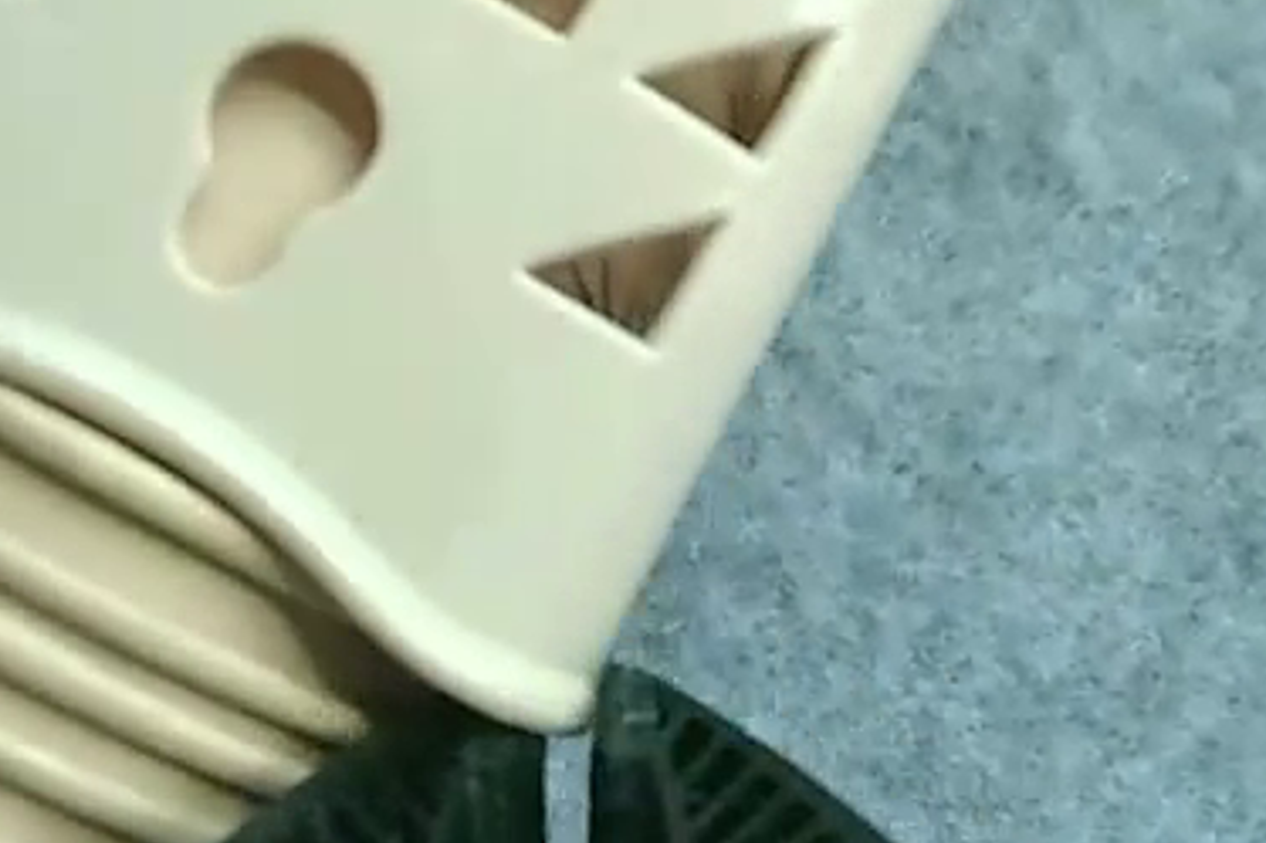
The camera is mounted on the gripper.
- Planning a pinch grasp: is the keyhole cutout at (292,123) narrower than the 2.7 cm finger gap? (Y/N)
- Y
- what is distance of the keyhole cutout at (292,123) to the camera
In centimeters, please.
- about 11.8 cm
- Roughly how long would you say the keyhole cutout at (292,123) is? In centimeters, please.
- about 1.8 cm
